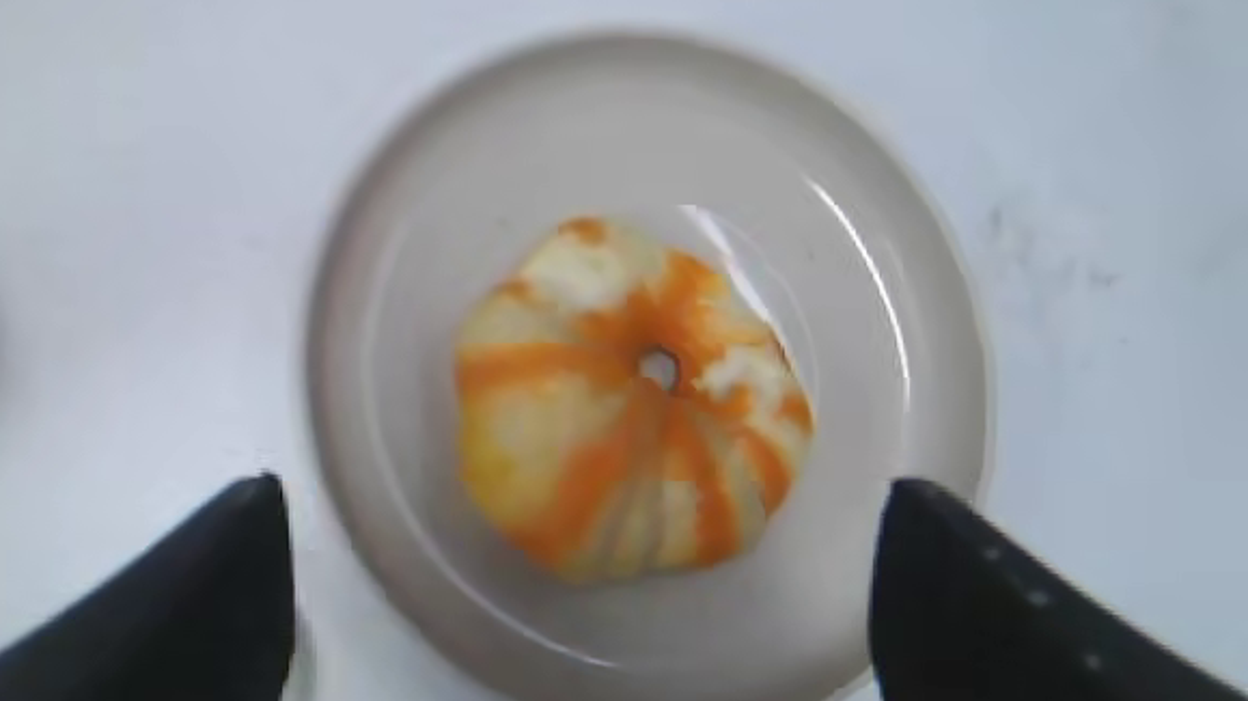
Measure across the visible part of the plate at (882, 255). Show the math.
Actual size ≈ 23.0 cm
Edge pixels: (466, 670), (814, 89)
Apparent size = √((814 - 466)² + (670 - 89)²) = 677 px
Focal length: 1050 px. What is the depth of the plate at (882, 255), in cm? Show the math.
Distance from the camera = focal length × actual size / apparent size = 1050 × 23.0 / 677 = 35.7 cm
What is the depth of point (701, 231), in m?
0.374
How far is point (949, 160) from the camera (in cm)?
40.2
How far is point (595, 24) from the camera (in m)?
0.384
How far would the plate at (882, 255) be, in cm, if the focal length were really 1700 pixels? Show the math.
Distance from the camera = focal length × actual size / apparent size = 1700 × 23.0 / 677 = 57.8 cm
